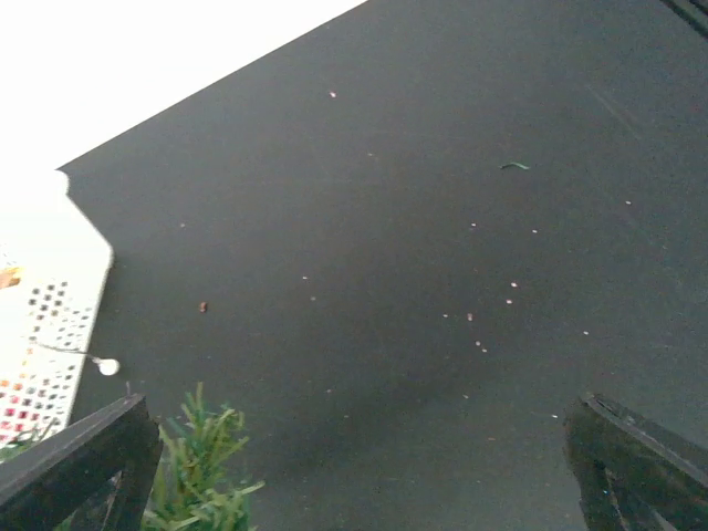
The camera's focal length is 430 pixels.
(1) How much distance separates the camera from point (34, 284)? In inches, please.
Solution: 16.9 in, roughly.
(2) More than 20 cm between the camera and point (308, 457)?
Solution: yes
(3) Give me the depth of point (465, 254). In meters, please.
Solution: Somewhere near 0.348 m.
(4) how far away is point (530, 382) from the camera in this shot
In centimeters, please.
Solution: Somewhere near 29.0 cm.
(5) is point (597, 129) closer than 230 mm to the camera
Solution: no
